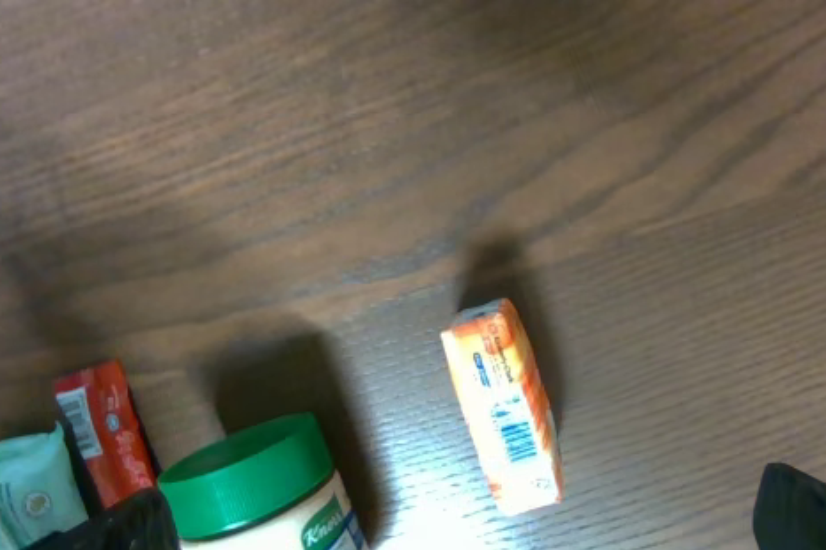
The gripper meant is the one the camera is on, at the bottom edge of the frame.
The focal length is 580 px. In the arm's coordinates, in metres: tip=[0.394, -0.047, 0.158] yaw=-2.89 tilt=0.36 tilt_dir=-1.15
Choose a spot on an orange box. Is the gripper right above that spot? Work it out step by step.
Orange box: pixel (493, 369)
Spot straight below the gripper: (470, 390)
Error right in the image ≈ 0.008 m
Error up in the image ≈ 0.008 m
Image right, in the arm's axes = (cos(yaw), sin(yaw)) = (cos(-2.89), sin(-2.89)) = (-0.969, -0.249)
Image up, in the arm's axes = (-sin(yaw), cos(yaw)) = (0.249, -0.969)
Move = error right × image right + error up × image up = 0.008 × (-0.969, -0.249) + 0.008 × (0.249, -0.969) = (-0.006, -0.010) m
New position = tip + move = (0.394, -0.047) + (-0.006, -0.010) = (0.388, -0.057) m
Length of the move = √((-0.006)² + (-0.010)²) = 0.012 m
Lined up (within 0.02 m)? 0.012 < 0.02, so yes
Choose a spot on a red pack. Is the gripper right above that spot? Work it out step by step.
Red pack: pixel (91, 391)
Spot straight below the gripper: (470, 390)
Error right in the image ≈ -0.178 m
Error up in the image ≈ -0.014 m
Image right, in the arm's axes = (cos(yaw), sin(yaw)) = (cos(-2.89), sin(-2.89)) = (-0.969, -0.249)
Image up, in the arm's axes = (-sin(yaw), cos(yaw)) = (0.249, -0.969)
Move = error right × image right + error up × image up = -0.178 × (-0.969, -0.249) + (-0.014) × (0.249, -0.969) = (0.169, 0.058) m
New position = tip + move = (0.394, -0.047) + (0.169, 0.058) = (0.563, 0.011) m
Length of the move = √(0.169² + 0.058²) = 0.179 m
Lined up (within 0.02 m)? 0.179 ≥ 0.02, so no
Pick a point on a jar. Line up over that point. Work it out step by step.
Jar: pixel (272, 540)
Spot straight below the gripper: (470, 390)
Error right in the image ≈ -0.072 m
Error up in the image ≈ -0.055 m
Image right, in the arm's axes = (cos(yaw), sin(yaw)) = (cos(-2.89), sin(-2.89)) = (-0.969, -0.249)
Image up, in the arm's axes = (-sin(yaw), cos(yaw)) = (0.249, -0.969)
Move = error right × image right + error up × image up = -0.072 × (-0.969, -0.249) + (-0.055) × (0.249, -0.969) = (0.056, 0.071) m
New position = tip + move = (0.394, -0.047) + (0.056, 0.071) = (0.450, 0.024) m
Length of the move = √(0.056² + 0.071²) = 0.090 m
Lined up before the move (within 0.02 m)? 0.090 ≥ 0.02, so no
